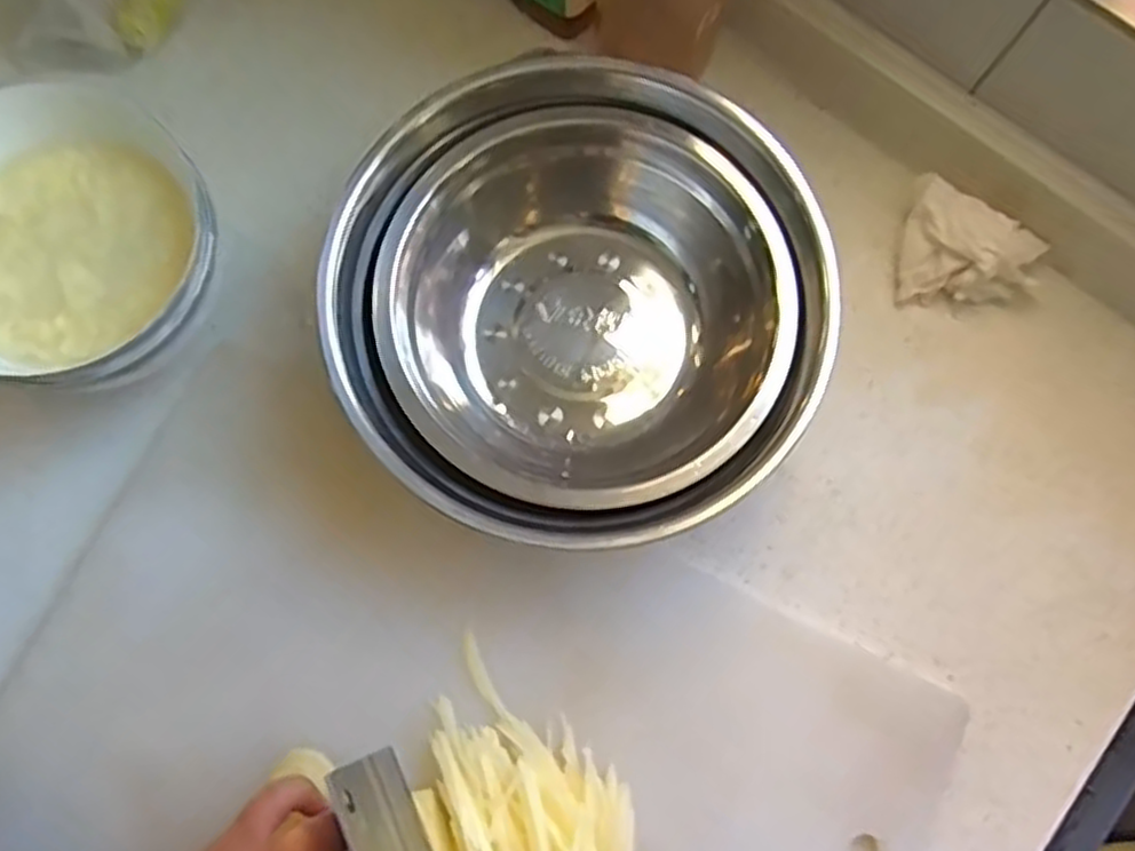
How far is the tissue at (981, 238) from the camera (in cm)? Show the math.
Edges: (897, 248), (1049, 248)
True size ≈ 8.9 cm
Size in the image = 1049 − 897 = 152 px
Focal length ≈ 830 px
Distance = focal length × true size / size in the image = 830 × 8.9 / 152 = 48.6 cm
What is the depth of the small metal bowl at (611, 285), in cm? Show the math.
Edges: (371, 308), (798, 308)
True size ≈ 23.2 cm
Size in the image = 798 − 371 = 427 px
Distance = focal length × true size / size in the image = 830 × 23.2 / 427 = 45.1 cm
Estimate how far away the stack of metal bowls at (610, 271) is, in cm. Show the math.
Edges: (315, 300), (840, 300)
True size ≈ 28.3 cm
Size in the image = 840 − 315 = 525 px
Distance = focal length × true size / size in the image = 830 × 28.3 / 525 = 44.7 cm
